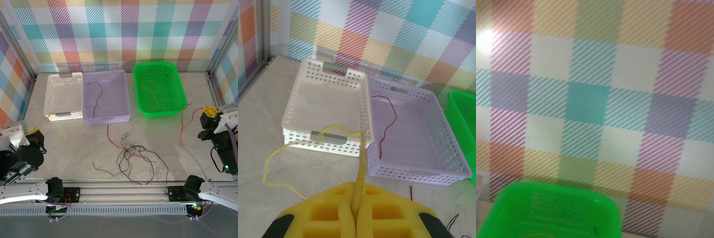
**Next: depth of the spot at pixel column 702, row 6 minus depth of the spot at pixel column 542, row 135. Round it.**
-0.11 m.

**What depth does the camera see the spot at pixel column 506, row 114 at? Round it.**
0.73 m.

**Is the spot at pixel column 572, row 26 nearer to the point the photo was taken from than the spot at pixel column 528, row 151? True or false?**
True.

